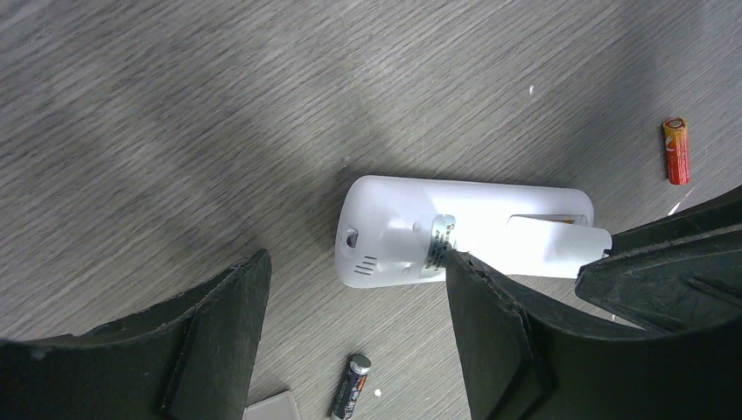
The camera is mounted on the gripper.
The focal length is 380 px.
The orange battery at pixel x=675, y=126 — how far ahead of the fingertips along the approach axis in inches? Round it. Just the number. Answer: 4
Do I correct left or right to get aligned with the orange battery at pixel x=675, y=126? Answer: right
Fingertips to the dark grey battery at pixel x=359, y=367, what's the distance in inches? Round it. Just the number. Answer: 3
